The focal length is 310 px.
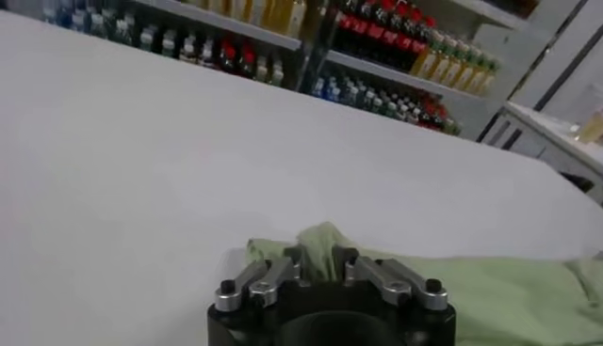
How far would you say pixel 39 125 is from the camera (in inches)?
12.31

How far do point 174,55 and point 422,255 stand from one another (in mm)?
1174

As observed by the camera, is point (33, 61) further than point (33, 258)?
Yes

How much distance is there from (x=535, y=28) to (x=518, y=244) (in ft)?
4.49

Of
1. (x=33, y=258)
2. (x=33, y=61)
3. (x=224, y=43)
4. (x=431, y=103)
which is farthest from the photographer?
(x=431, y=103)

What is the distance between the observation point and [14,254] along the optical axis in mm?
216

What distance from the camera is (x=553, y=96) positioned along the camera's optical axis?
2298mm

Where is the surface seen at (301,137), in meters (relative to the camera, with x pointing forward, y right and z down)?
(0.469, -0.004, -0.058)

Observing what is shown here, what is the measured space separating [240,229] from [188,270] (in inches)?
2.51

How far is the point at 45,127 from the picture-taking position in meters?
0.32

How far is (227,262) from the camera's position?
265 mm

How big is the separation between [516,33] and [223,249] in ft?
5.69

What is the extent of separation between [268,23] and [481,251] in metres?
1.09

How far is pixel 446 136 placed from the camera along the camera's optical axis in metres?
0.69

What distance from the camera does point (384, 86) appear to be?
1650mm

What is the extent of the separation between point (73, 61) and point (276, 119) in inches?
11.27

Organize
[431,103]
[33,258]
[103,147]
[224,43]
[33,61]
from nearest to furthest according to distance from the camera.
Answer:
[33,258] < [103,147] < [33,61] < [224,43] < [431,103]

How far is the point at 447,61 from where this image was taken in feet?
4.51

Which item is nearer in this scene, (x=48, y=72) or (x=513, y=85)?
(x=48, y=72)

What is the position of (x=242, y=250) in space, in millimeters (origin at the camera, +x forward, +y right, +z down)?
(280, -56, 67)

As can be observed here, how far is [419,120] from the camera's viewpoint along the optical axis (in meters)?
1.53

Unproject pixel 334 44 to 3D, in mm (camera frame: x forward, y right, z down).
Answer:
(1264, 125, -539)
